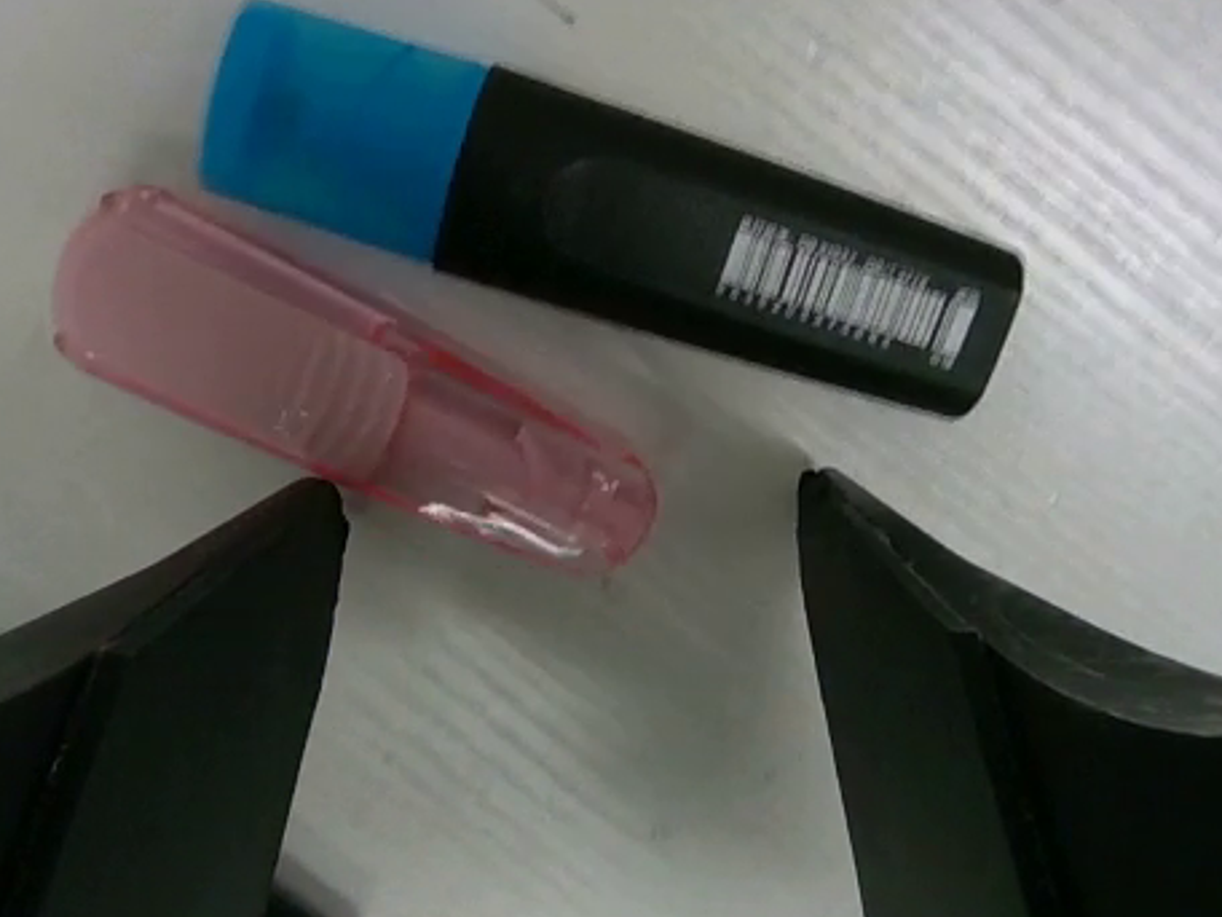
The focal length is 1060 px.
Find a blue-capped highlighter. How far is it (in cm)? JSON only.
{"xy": [542, 191], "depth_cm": 13.0}
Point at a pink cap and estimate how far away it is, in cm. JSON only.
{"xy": [186, 312], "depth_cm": 14.0}
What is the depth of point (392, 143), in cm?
12.9
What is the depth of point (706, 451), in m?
0.150
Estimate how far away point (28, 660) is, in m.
0.083
